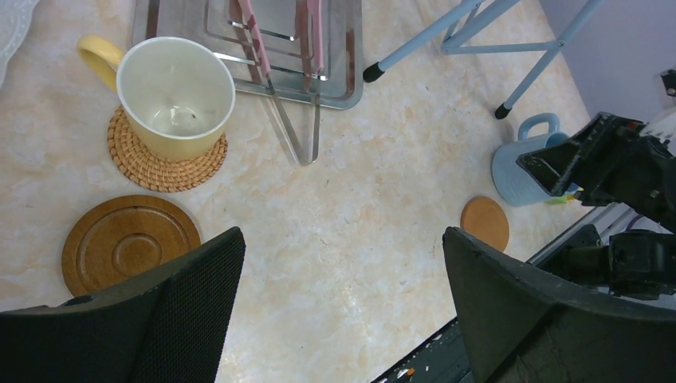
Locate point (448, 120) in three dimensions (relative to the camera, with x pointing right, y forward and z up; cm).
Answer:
(15.7, 51.5, 10.7)

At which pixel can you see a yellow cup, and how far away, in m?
(175, 96), 0.334 m

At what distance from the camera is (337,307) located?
39.1cm

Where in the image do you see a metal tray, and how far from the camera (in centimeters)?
(343, 48), 45.7 centimeters

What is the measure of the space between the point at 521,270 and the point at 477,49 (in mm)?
455

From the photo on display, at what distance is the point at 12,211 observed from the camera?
0.286 m

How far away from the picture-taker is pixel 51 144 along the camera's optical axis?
305mm

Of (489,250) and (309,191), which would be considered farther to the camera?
(309,191)

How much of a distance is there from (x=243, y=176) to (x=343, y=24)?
25.5cm

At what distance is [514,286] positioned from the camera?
8.9cm

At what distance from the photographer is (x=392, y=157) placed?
1.510 ft

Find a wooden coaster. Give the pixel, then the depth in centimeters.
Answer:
(131,243), 31.2 centimeters

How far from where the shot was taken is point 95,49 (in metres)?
0.243

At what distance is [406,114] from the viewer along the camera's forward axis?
19.06 inches

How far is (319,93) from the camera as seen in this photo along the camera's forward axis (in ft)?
1.401

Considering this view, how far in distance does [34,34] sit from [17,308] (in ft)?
0.797

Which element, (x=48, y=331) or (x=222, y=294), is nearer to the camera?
(x=48, y=331)

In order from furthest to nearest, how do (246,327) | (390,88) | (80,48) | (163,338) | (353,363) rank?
(390,88)
(353,363)
(246,327)
(80,48)
(163,338)

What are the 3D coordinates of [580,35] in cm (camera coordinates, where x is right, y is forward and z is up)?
(47.2, 67.8, 31.1)

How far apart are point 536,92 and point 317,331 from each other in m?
0.562

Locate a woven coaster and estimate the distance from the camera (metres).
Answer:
(174,176), 0.338 metres

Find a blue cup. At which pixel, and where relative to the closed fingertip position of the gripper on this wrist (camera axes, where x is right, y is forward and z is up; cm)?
(511, 173), offset (24.9, 35.9, 4.6)
